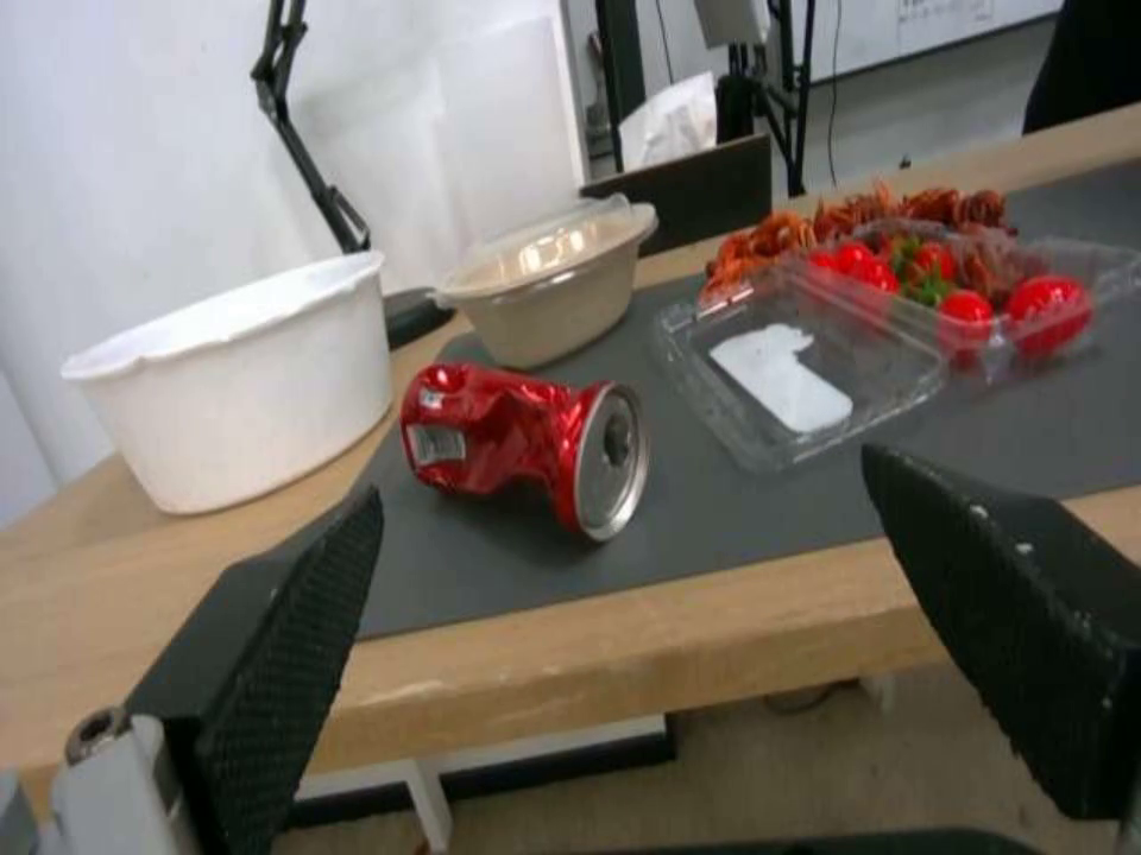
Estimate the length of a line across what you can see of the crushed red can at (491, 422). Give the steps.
True span ~ 13.1 cm
Endpoints: (405, 393), (647, 477)
Span in pixels = sqrt((647 - 405)**2 + (477 - 393)**2) = 256 px
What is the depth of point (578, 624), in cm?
21.2
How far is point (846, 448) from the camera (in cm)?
25.9
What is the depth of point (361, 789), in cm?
116.7
